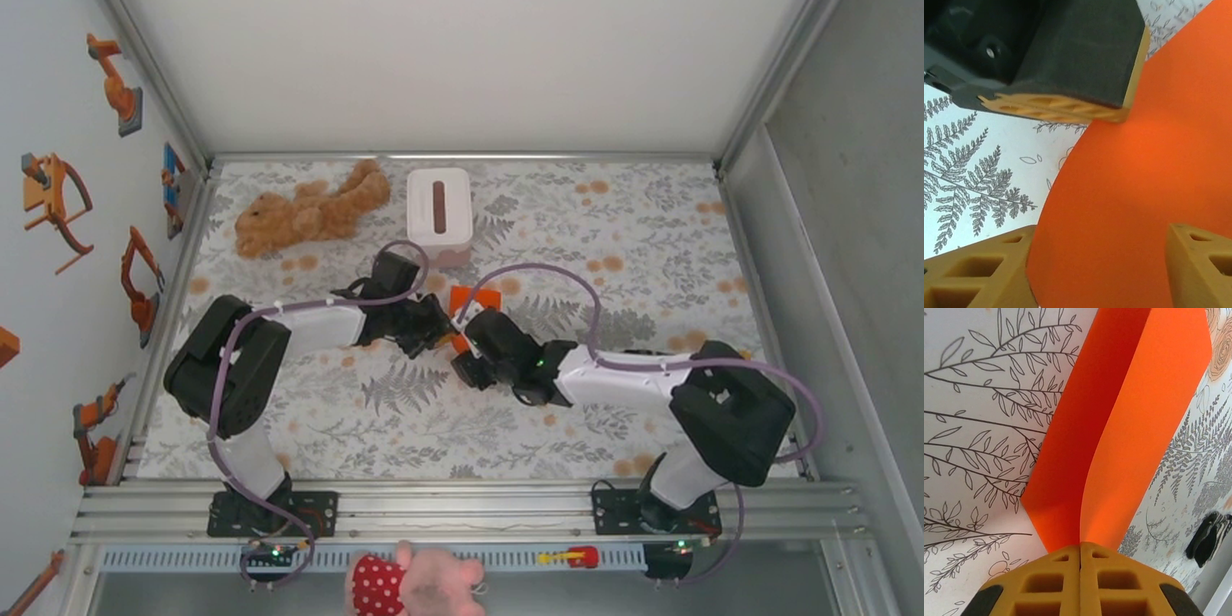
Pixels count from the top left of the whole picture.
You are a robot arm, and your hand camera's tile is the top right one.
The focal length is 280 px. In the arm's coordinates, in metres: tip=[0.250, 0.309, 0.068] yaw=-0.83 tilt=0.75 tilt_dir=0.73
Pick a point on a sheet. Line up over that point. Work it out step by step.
Sheet: pixel (1196, 130)
Going straight down, the gripper lands at: (1105, 234)
Offset right in the image: about 0.049 m
Offset up in the image: about 0.050 m
Image right, in the arm's axes = (cos(yaw), sin(yaw)) = (cos(-0.83), sin(-0.83)) = (0.675, -0.738)
Image up, in the arm's axes = (-sin(yaw), cos(yaw)) = (0.738, 0.675)
Move = offset right * image right + offset up * image up = 0.049 * (0.675, -0.738) + 0.050 * (0.738, 0.675) = (0.070, -0.002) m
Goal = tip + move = (0.250, 0.309) + (0.070, -0.002) = (0.320, 0.307) m
Distance to move = sqrt(0.070^2 + (-0.002)^2) = 0.070 m
Already lined up (within 0.02 m)? 0.070 >= 0.02, so no
